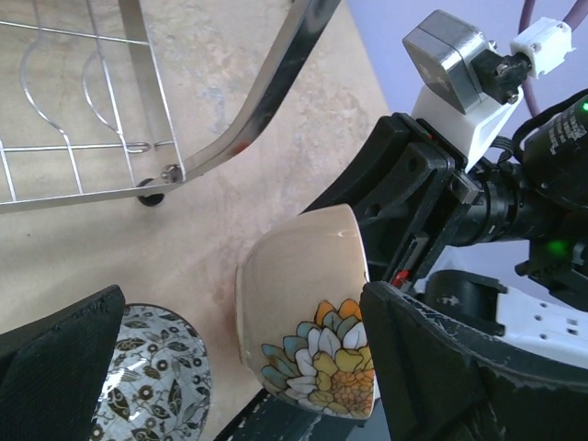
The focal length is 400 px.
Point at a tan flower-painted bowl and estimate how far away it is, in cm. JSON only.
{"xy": [302, 268], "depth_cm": 18.0}
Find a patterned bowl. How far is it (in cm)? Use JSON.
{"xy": [153, 400], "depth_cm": 29.7}
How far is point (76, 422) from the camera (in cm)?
11.1
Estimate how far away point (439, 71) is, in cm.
19.2
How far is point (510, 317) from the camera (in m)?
0.39
